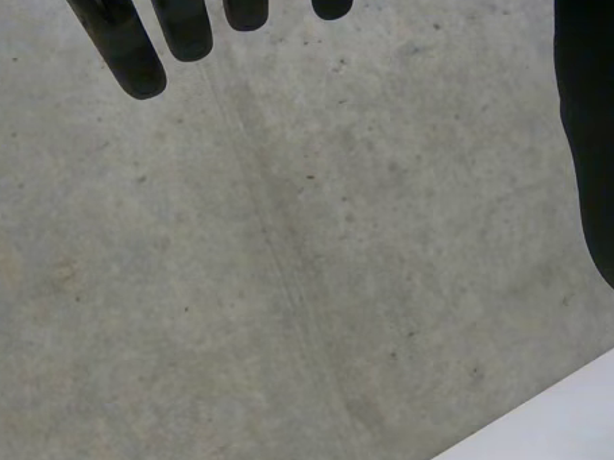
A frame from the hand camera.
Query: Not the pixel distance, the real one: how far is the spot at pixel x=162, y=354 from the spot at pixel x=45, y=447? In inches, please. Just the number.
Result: 6.0
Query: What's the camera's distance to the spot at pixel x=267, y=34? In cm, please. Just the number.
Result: 74.2
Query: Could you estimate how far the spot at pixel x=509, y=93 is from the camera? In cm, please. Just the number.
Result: 84.6
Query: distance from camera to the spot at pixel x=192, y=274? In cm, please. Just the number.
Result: 67.7
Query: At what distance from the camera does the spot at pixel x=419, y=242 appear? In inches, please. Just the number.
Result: 30.2
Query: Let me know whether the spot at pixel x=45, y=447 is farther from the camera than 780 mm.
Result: no
